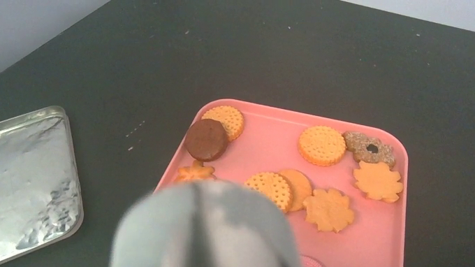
proximity winner the pink tray vs the orange cookie near [320, 142] - The pink tray
the dark brown cookie near [205, 140] depth - 30.5 centimetres
the dark brown cookie near [205, 140] real width - 4.4 centimetres
object width the orange cookie near [320, 142] - 4.7 centimetres
